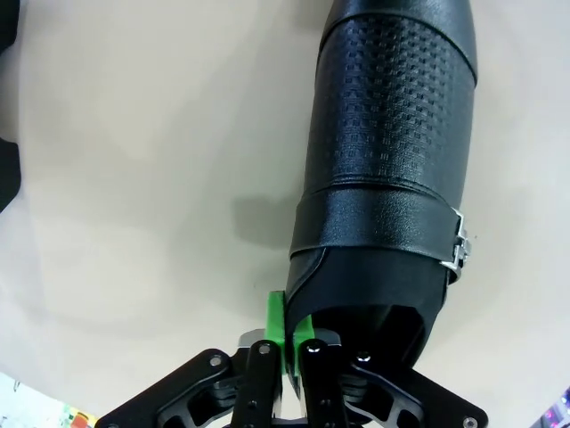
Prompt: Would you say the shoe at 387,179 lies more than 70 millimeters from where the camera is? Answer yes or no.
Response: yes

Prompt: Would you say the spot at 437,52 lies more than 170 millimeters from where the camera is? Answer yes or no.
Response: no

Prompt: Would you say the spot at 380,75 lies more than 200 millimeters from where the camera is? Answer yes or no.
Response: no

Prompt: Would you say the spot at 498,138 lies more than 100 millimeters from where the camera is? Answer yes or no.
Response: yes

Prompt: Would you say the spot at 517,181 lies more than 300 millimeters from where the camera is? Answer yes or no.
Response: no

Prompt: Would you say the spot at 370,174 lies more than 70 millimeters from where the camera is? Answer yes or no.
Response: yes

